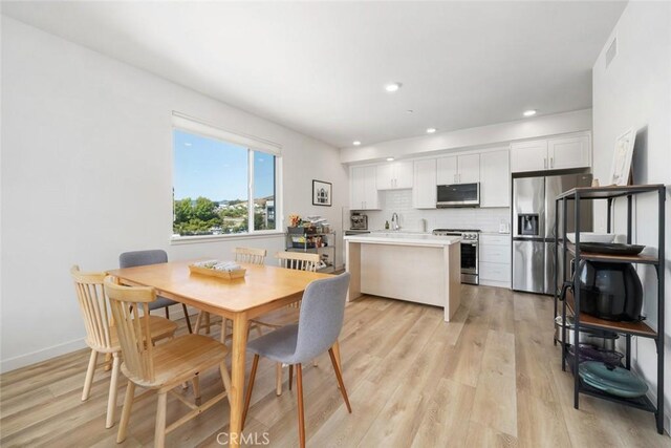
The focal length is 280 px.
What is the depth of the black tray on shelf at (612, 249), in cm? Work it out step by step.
Opposite edges: (579, 247), (642, 250)
Actual size ≈ 36.5 cm
Size in pixels = √((642 − 579)² + (250 − 247)²) = 63 px
Depth = focal length × actual size ÷ size in pixels = 280 × 36.5 ÷ 63 = 162.2 cm
